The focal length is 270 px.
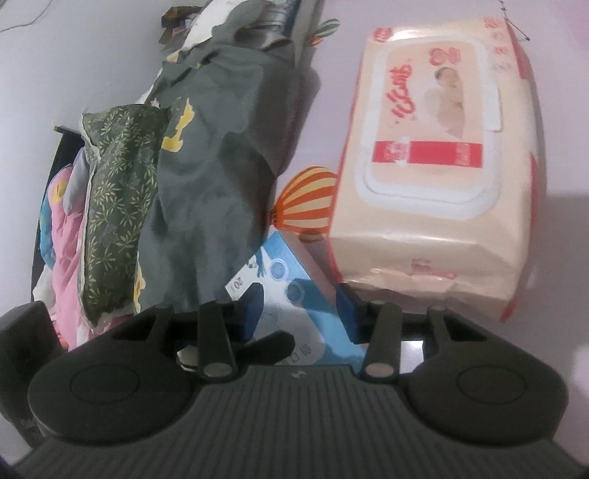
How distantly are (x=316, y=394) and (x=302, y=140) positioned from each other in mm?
201

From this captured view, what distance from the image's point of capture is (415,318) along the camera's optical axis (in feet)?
0.275

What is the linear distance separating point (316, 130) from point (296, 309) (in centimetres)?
14.2

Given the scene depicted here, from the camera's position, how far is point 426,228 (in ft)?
0.351

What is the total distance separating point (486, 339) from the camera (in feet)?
0.204

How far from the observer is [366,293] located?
5.86 inches

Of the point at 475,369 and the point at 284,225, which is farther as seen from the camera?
the point at 284,225

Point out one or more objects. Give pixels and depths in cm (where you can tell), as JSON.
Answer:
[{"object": "wall", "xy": [74, 55]}, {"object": "wipes pack", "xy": [434, 165], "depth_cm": 10.9}, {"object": "blanket", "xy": [220, 165], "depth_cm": 20.8}]

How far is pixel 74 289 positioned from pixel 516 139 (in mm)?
659

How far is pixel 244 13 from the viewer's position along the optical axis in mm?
230

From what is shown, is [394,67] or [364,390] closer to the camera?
[364,390]

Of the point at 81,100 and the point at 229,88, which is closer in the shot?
the point at 229,88

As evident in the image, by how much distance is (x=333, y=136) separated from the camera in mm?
201

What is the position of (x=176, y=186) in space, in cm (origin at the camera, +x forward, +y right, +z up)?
(23.2, -11.4, 3.7)

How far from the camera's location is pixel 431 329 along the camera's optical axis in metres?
0.072

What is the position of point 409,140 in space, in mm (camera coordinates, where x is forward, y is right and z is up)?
(119, 51, 41)

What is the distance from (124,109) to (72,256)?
371mm

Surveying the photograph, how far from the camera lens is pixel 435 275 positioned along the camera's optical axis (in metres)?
0.123
